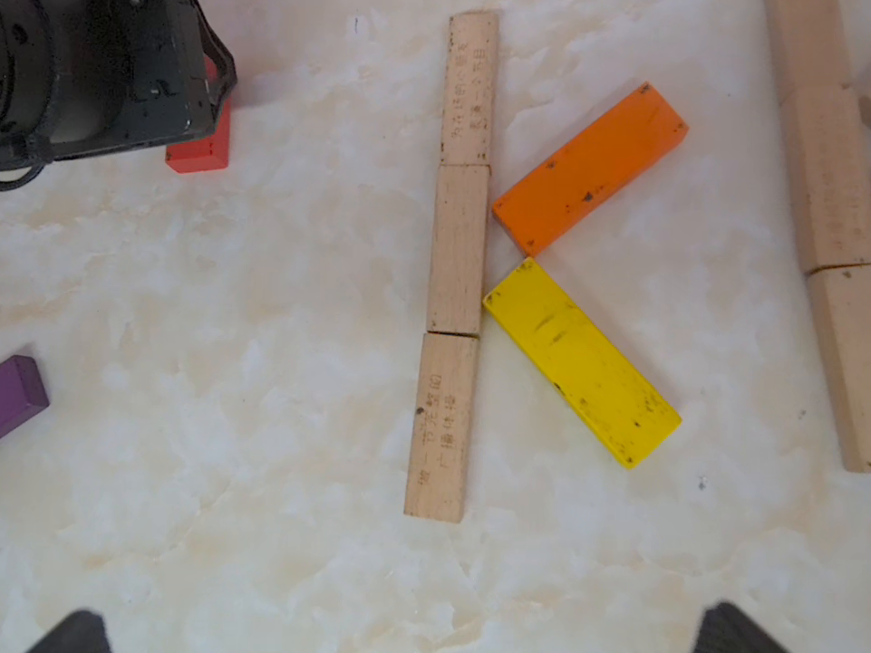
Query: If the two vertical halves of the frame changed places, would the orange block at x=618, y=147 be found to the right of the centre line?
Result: no
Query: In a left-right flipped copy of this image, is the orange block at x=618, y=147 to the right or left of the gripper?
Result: left
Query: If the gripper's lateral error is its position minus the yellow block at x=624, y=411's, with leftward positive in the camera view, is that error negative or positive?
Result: positive
